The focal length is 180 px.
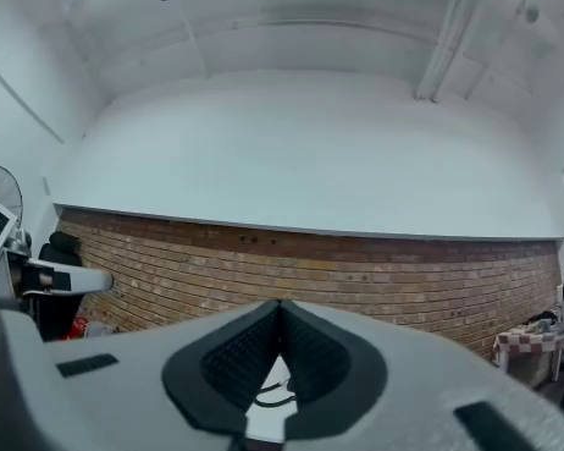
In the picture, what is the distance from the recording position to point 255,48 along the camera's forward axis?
4.502ft

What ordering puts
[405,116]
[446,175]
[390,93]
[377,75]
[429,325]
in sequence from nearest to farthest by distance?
[429,325], [446,175], [405,116], [390,93], [377,75]

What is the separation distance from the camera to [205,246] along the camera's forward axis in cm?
112.1

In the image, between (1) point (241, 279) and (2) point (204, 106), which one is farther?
(2) point (204, 106)

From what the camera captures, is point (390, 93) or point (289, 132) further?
point (390, 93)

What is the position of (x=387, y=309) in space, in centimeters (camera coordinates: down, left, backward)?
(47.6, -58.5, -91.2)

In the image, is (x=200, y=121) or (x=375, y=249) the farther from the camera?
(x=200, y=121)

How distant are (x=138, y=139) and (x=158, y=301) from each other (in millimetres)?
1454

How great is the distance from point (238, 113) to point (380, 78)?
1.50 meters

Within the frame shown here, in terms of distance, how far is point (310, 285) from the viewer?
1.00 metres

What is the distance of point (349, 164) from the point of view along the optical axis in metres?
1.09

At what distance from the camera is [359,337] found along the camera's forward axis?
0.227 ft

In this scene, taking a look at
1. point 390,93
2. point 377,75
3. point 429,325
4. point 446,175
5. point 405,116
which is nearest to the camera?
point 429,325

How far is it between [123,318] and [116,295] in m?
0.18

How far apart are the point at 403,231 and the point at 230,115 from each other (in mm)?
1513

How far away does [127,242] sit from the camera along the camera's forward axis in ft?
3.84

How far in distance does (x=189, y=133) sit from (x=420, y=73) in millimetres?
2395

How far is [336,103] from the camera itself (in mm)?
1314

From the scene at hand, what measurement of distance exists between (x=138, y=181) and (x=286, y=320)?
62.95 inches

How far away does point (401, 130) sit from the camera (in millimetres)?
1174

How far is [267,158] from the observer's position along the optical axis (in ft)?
3.77

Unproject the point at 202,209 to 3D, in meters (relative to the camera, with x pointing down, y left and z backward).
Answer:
(-0.092, 0.482, -1.057)

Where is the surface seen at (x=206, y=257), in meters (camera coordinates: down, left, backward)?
(0.201, 0.465, -1.096)
